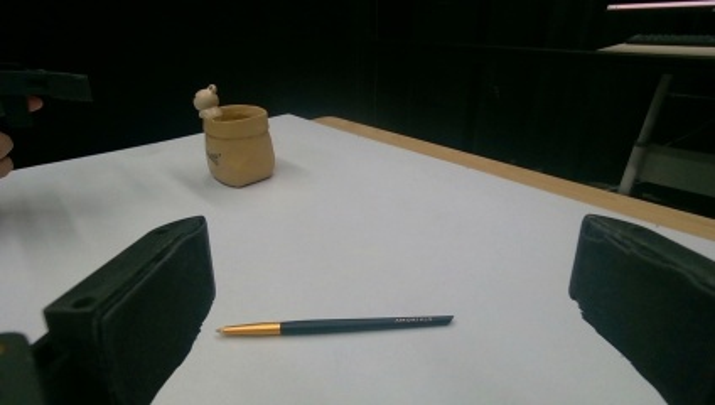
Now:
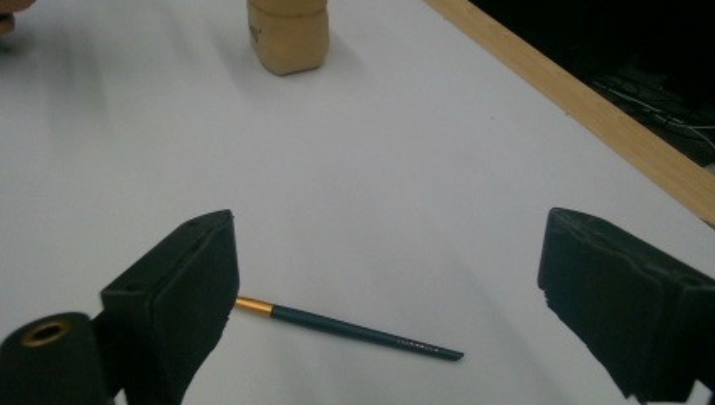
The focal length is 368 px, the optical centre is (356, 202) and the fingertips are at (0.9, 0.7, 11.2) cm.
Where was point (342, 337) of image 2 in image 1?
[345, 333]
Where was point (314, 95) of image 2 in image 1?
[272, 194]
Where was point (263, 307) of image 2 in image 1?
[272, 326]
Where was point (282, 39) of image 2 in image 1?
[238, 157]
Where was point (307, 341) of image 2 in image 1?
[317, 344]
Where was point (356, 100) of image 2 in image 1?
[308, 190]
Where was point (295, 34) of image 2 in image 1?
[248, 151]
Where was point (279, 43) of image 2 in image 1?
[236, 160]
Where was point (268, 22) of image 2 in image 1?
[226, 146]
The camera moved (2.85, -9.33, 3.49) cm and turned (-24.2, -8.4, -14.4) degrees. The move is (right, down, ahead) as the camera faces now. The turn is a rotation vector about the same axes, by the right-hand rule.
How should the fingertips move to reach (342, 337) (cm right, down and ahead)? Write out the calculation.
In image 1: (345, 333)
Lens distortion: small
Corrected for the turn = (345, 333) rotated by (24.2, 8.4, 14.4) degrees = (387, 174)
Shift in y = 174 - 337 = -163 px
Pixels from centre = 174 - 202 = -28 px
Depth = (focal length * move down - pixels from centre * move ahead) / shift = (368 * (-9.33) - (-28) * 3.49) / (-163) = (-3433.44 - (-97.72)) / (-163) = -3335.72 / (-163) = 20.5 cm
Right of the camera = (x - centre x) * depth / focal length = (342 - 356) * 20.5 / 368 = -0.8 cm
Down from the camera = (y - centre y) * depth / focal length = (337 - 202) * 20.5 / 368 = 7.5 cm
Offset = (right, down, depth) - fingertips = (-0.8, 7.5, 20.5) - (0.9, 0.7, 11.2) = (-1.7, 6.8, 9.3) cm
Is that point where the fingertips would close? no
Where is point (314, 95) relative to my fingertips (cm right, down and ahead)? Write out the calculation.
In image 1: (272, 194)
Lens distortion: small
Corrected for the turn = (272, 194) rotated by (24.2, 8.4, 14.4) degrees = (347, 14)
Shift in y = 14 - 95 = -81 px
Pixels from centre = 14 - 202 = -188 px
Depth = (focal length * move down - pixels from centre * move ahead) / shift = (368 * (-9.33) - (-188) * 3.49) / (-81) = (-3433.44 - (-656.12)) / (-81) = -2777.32 / (-81) = 34.3 cm
Right of the camera = (x - centre x) * depth / focal length = (314 - 356) * 34.3 / 368 = -3.9 cm
Down from the camera = (y - centre y) * depth / focal length = (95 - 202) * 34.3 / 368 = -10.0 cm
Offset = (right, down, depth) - fingertips = (-3.9, -10.0, 34.3) - (0.9, 0.7, 11.2) = (-4.8, -10.7, 23.1) cm
Is that point where the fingertips would close? no
